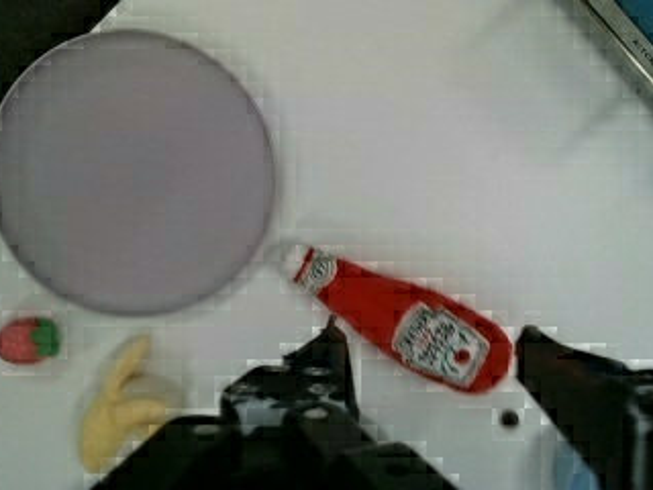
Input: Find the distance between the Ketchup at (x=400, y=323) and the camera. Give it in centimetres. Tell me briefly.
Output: Roughly 52.5 centimetres.
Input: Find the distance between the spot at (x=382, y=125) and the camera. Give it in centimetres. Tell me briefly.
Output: Roughly 56.0 centimetres.
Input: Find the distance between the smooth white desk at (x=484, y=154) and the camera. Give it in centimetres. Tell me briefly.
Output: Roughly 56.1 centimetres.
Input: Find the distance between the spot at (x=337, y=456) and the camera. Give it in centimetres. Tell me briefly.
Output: Roughly 9.1 centimetres.
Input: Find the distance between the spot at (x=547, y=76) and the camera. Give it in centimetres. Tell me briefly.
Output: Roughly 56.3 centimetres.
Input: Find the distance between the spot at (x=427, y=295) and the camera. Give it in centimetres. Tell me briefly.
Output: Roughly 53.0 centimetres.
